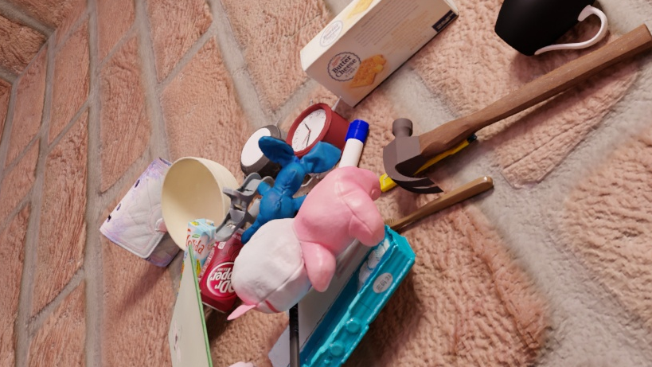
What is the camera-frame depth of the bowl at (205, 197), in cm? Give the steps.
Edge pixels: (185, 157), (185, 248)
Physical size parallel to the image plane: about 14.2 cm
Size in the image = 248 - 157 = 91 px
Focal length: about 730 px
Depth = focal length * physical size / size in the image = 730 * 14.2 / 91 = 113.9 cm
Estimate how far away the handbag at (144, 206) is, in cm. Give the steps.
Edge pixels: (170, 162), (111, 241)
Physical size parallel to the image plane: about 16.4 cm
Size in the image = sqrt((170 - 111)^2 + (241 - 162)^2) = 99 px
Depth = focal length * physical size / size in the image = 730 * 16.4 / 99 = 120.9 cm
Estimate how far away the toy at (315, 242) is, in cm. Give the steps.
Edge pixels: (232, 313), (378, 197)
Physical size parallel to the image plane: about 21.1 cm
Size in the image = sqrt((378 - 232)^2 + (313 - 197)^2) = 186 px
Depth = focal length * physical size / size in the image = 730 * 21.1 / 186 = 82.8 cm
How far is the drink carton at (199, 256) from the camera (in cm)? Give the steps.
Edge pixels: (204, 219), (197, 288)
Physical size parallel to the image plane: about 10.3 cm
Size in the image = sqrt((204 - 197)^2 + (288 - 219)^2) = 69 px
Depth = focal length * physical size / size in the image = 730 * 10.3 / 69 = 109.0 cm
